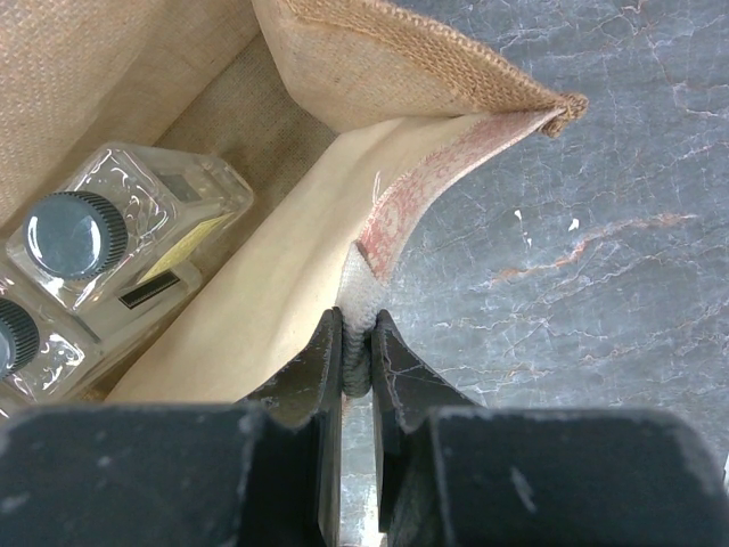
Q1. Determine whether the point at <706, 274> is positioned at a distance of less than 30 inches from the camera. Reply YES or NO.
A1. YES

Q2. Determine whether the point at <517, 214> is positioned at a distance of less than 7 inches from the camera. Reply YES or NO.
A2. NO

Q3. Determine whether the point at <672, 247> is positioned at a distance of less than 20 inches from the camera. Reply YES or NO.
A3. YES

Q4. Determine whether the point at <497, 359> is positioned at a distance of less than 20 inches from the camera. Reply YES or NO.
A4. YES

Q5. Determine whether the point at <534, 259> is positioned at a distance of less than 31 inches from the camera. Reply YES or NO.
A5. YES

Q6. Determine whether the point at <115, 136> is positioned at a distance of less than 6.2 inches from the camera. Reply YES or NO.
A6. NO

